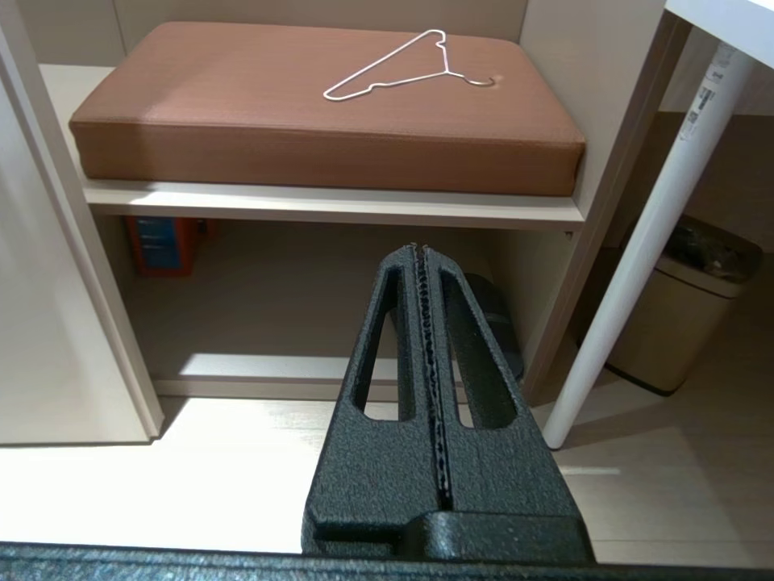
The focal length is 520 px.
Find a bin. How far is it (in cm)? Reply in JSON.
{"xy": [709, 261], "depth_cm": 83.3}
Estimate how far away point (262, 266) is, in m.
1.144
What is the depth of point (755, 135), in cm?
115.6
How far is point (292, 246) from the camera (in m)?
1.188
